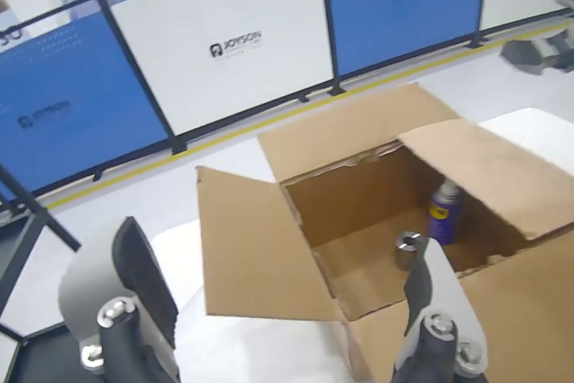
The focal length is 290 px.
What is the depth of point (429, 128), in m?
0.411
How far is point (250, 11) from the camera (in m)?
1.996
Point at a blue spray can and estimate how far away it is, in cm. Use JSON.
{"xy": [444, 206], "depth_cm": 39.8}
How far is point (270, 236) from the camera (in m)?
0.310
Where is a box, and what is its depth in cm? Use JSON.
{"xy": [552, 265], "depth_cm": 22.8}
